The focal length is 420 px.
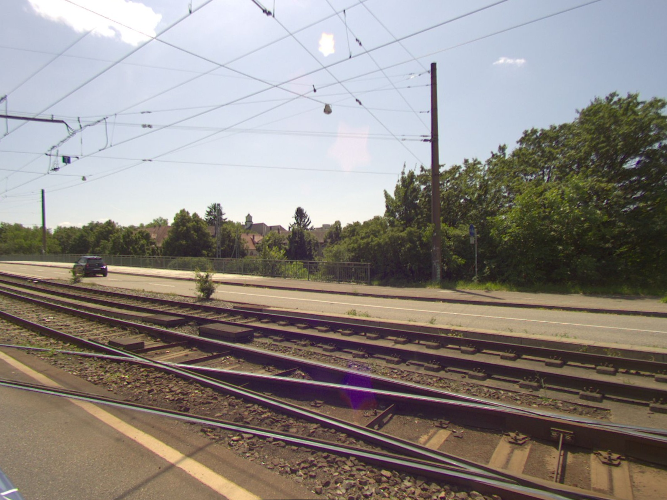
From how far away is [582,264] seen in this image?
20247 mm

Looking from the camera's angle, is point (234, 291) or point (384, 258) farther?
point (384, 258)

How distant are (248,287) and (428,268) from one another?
10007mm

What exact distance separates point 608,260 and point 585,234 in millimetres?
1981

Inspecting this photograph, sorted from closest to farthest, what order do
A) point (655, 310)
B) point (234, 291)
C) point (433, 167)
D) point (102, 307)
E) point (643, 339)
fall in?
point (643, 339) → point (102, 307) → point (655, 310) → point (234, 291) → point (433, 167)

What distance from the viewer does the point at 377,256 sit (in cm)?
2484

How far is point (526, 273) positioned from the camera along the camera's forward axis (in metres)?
21.3

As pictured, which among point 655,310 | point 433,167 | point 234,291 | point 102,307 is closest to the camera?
point 102,307

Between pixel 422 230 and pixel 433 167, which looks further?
pixel 433 167

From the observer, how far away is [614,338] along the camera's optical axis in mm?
8446

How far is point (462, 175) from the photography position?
27184 mm

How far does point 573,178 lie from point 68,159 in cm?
2308

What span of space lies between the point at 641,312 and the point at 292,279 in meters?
18.4

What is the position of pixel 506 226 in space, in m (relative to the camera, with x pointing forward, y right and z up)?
(21.28, 8.53, 1.15)

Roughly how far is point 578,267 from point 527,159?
8527 millimetres

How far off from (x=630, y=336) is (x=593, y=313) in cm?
372

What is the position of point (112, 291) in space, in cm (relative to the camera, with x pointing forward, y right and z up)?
(1836, -1008, -184)

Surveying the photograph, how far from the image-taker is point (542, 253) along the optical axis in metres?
20.6

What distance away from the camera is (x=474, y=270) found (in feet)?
74.2

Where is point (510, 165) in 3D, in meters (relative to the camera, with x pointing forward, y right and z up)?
(26.02, 10.67, 4.99)

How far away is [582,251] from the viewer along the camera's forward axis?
22.2 metres

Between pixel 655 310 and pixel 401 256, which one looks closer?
pixel 655 310

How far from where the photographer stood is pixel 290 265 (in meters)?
34.0
